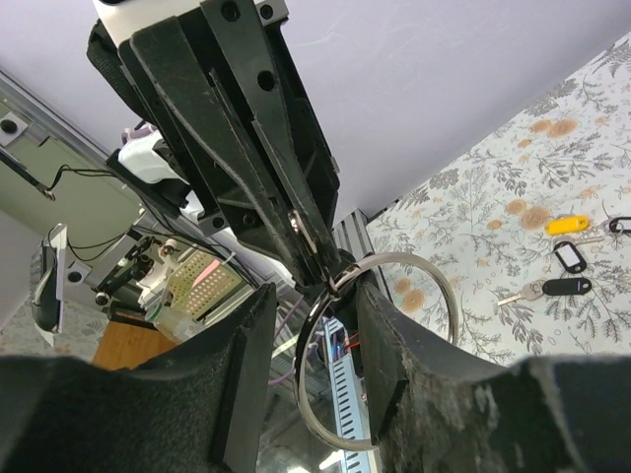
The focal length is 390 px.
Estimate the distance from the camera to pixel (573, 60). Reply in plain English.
Pixel (573, 60) appears at a camera distance of 70.3 cm.
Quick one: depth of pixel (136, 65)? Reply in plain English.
Pixel (136, 65) is at a depth of 16.2 cm.
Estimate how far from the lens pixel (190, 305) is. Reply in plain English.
By my estimate, pixel (190, 305) is 104.1 cm from the camera.
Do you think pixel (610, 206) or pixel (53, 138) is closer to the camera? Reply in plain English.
In the comparison between pixel (610, 206) and pixel (53, 138), the closer to the camera is pixel (610, 206).
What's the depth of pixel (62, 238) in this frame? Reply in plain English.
The distance from the camera to pixel (62, 238) is 61.9 cm.
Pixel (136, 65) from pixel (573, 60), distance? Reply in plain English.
The distance from pixel (136, 65) to pixel (573, 60) is 81.1 cm.
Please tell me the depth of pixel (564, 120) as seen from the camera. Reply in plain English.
The camera sees pixel (564, 120) at a depth of 59.5 cm.
